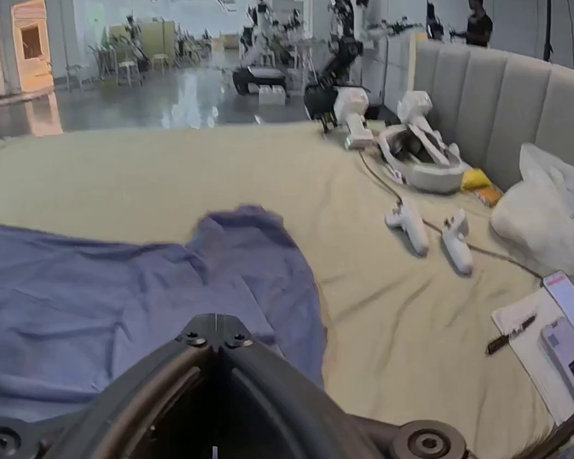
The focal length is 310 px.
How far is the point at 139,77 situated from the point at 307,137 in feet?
18.701

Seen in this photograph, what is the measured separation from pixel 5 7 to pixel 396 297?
893.6cm

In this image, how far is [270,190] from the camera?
682mm

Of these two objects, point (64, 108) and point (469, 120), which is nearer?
point (469, 120)

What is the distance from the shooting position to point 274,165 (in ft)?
2.615

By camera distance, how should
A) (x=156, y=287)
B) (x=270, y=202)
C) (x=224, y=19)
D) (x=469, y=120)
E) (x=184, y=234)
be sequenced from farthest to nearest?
(x=224, y=19)
(x=469, y=120)
(x=270, y=202)
(x=184, y=234)
(x=156, y=287)

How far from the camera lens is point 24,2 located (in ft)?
12.652

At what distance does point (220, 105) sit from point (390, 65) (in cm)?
205.7

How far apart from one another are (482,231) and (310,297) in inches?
16.71

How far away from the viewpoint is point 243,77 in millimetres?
3704

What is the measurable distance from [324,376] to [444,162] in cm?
57.9

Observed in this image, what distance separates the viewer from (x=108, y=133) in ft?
3.183

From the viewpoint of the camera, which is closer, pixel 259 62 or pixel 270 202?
pixel 270 202

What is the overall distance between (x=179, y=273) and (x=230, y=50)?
7.140m

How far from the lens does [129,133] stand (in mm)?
966

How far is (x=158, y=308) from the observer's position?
1.267ft

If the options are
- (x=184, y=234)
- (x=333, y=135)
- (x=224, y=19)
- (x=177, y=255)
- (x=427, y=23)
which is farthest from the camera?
(x=224, y=19)

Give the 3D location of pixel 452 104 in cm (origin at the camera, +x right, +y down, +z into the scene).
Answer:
(55.3, -37.0, 87.5)

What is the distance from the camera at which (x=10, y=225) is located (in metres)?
0.466

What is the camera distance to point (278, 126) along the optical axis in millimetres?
1100

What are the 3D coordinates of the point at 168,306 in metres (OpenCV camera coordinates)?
(-0.153, 0.108, 0.390)

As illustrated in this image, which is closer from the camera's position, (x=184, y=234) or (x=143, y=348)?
(x=143, y=348)

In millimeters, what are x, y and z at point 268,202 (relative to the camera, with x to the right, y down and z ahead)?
(-38, -56, 640)
